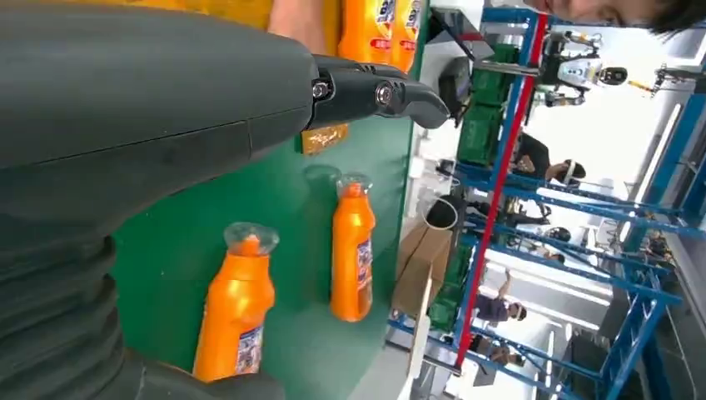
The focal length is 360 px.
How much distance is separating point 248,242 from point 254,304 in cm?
7.0

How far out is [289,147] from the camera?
1.593 ft

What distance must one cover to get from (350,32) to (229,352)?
1.375 feet

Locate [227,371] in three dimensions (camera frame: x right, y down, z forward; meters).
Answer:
(-0.146, 0.188, 0.393)

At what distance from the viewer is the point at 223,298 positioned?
1.271ft

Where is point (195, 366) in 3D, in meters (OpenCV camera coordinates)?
(-0.190, 0.191, 0.410)

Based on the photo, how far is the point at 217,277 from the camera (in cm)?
40.3

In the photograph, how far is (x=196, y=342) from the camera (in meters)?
0.418

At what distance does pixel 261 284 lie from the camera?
0.408 m

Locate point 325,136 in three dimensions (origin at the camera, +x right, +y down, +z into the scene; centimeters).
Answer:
(-5.1, -9.9, 53.7)

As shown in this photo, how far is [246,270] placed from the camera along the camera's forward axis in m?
0.398

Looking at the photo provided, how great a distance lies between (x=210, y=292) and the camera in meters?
0.399

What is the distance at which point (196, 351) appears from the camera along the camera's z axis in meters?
0.415

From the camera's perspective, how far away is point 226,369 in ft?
1.290
